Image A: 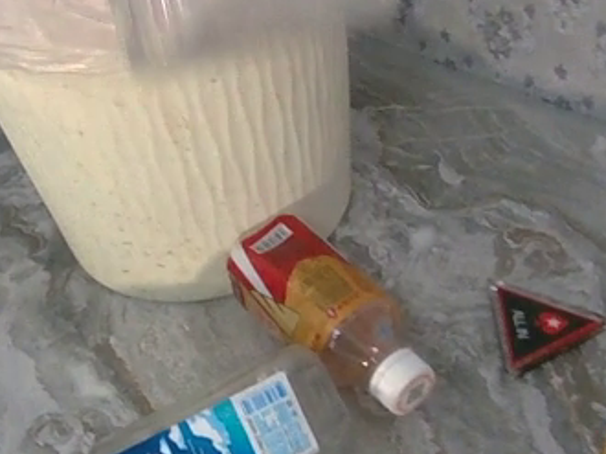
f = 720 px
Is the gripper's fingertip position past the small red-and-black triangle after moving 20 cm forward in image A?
No
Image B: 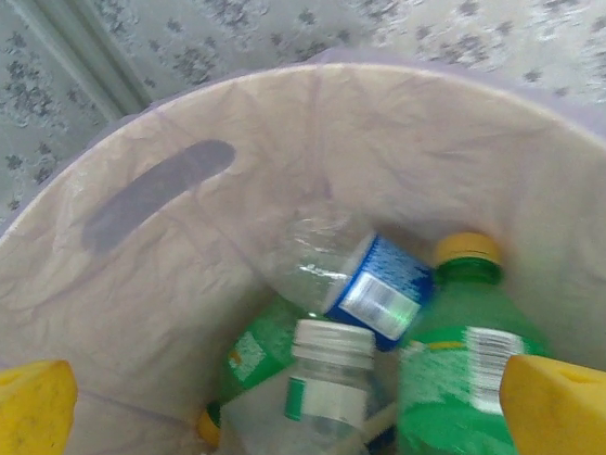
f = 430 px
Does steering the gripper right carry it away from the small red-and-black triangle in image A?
No
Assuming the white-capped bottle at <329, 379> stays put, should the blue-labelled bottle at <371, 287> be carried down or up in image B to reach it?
Down
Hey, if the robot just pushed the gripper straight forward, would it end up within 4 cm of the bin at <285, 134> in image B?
Yes
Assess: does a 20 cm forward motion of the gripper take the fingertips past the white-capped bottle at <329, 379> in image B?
Yes
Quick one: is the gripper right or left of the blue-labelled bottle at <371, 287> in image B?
Left
